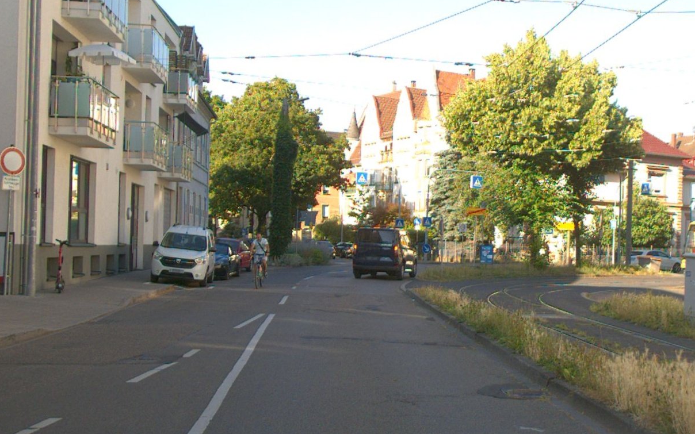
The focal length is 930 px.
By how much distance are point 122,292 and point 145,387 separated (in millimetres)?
14838

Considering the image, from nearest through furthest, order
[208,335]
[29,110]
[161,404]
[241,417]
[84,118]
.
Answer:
[241,417], [161,404], [208,335], [29,110], [84,118]

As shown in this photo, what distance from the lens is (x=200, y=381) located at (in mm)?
10304

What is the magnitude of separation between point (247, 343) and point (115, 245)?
61.1 feet

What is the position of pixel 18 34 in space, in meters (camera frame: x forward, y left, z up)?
(21.57, 7.42, 3.92)

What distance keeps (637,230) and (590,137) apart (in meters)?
24.9

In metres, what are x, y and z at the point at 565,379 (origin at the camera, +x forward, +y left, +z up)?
(10.16, -2.42, -1.72)

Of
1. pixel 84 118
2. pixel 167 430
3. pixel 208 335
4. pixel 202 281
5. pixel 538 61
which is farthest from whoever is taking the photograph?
pixel 538 61

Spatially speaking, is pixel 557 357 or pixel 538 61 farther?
pixel 538 61

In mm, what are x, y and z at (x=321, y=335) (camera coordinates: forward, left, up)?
(15198, 421, -1853)

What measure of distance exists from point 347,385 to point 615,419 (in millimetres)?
3248

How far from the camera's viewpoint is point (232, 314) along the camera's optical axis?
1936cm

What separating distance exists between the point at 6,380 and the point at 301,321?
8.17 meters

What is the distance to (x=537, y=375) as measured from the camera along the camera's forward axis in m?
10.9

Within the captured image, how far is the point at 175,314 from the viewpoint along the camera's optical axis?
63.8ft

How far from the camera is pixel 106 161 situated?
2986 centimetres

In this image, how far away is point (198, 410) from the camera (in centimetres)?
860

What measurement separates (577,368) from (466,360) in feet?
8.47

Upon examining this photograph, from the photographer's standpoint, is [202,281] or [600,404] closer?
[600,404]

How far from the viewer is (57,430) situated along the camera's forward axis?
7683 millimetres

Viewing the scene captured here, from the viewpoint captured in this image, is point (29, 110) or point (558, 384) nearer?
point (558, 384)

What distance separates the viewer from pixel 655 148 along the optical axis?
73.7m

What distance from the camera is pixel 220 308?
67.9 ft
